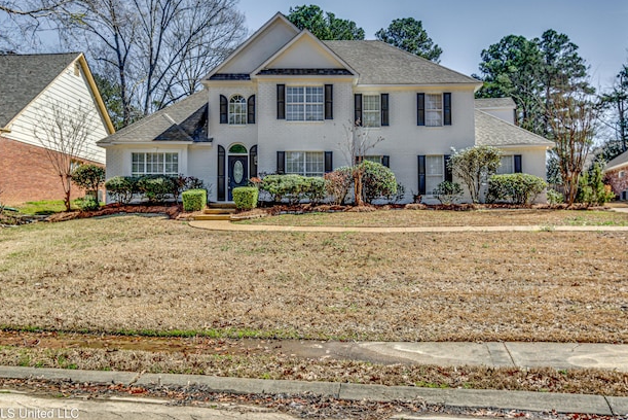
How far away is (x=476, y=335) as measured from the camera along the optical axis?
21.1 feet

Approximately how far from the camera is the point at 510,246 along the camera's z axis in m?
11.5

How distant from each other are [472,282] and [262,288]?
369cm

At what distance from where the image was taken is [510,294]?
8.12m

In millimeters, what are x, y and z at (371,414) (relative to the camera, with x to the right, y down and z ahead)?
(495, 1755, 4336)

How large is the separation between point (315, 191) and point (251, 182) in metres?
2.90

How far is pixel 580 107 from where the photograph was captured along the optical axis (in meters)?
19.5

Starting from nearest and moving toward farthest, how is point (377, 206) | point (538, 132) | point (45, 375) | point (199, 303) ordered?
point (45, 375) < point (199, 303) < point (377, 206) < point (538, 132)

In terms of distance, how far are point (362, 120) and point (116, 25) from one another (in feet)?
32.3

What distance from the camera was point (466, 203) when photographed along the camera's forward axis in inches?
820

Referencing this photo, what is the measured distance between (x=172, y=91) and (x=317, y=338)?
3268cm

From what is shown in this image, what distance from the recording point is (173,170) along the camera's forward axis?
2099 centimetres

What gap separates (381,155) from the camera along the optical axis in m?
21.0

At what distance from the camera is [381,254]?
11.0 metres

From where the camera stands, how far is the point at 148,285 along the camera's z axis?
9.19m

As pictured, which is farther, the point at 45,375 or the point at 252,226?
the point at 252,226

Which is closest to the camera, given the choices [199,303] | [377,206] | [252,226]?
[199,303]

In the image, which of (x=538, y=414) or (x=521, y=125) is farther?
(x=521, y=125)

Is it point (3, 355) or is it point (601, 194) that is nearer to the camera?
point (3, 355)

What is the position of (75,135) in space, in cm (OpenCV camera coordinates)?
(-1008, -315, 2149)

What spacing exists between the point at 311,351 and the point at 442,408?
1.98 meters

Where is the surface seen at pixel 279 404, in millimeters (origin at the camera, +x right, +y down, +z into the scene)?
(-316, 1753, 4568)

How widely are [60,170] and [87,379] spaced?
19.7 m
